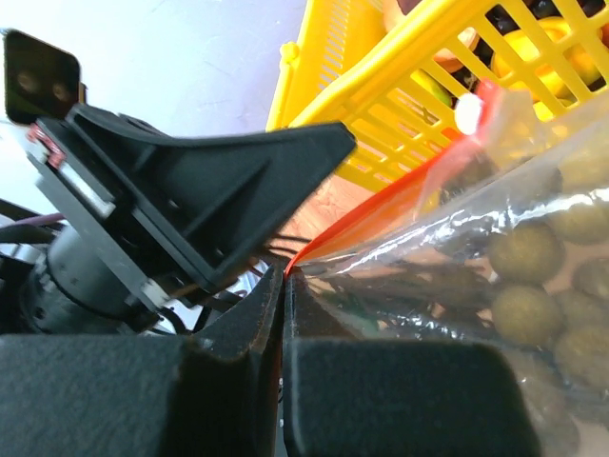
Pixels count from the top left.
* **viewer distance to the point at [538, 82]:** 21.0 centimetres.
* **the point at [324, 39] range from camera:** 38.2 centimetres.
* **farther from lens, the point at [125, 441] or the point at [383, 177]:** The point at [383, 177].
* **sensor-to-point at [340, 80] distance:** 20.8 centimetres.
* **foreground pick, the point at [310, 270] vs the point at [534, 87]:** The point at [310, 270].
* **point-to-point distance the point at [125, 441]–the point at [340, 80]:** 20.9 centimetres.
